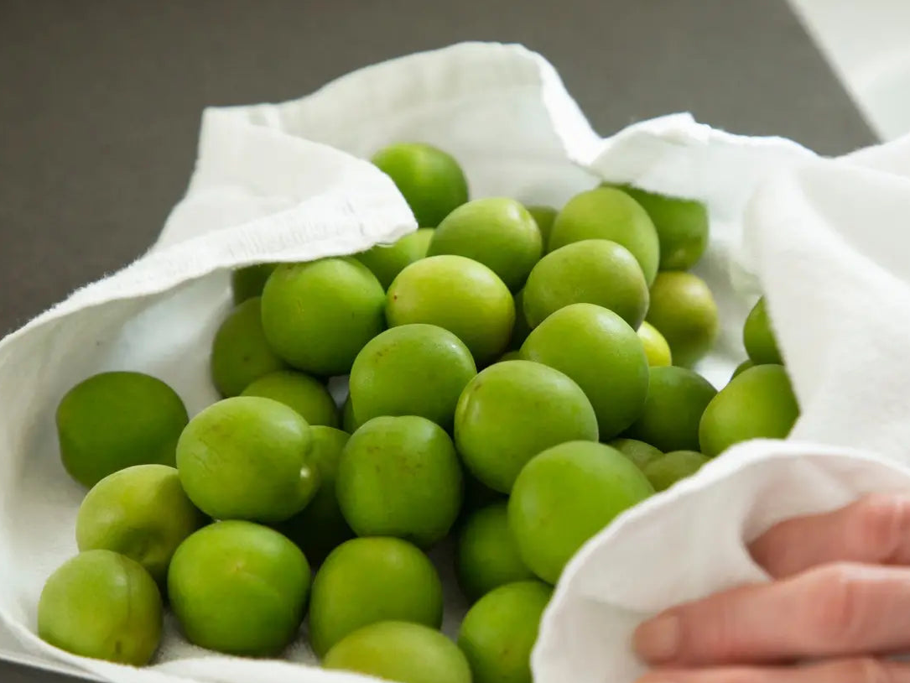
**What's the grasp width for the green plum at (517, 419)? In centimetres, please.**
I'd say 3.3 cm.

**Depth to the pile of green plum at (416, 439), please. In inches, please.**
It's about 15.8 in away.

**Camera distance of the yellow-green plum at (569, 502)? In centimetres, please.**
Around 37.0 cm.

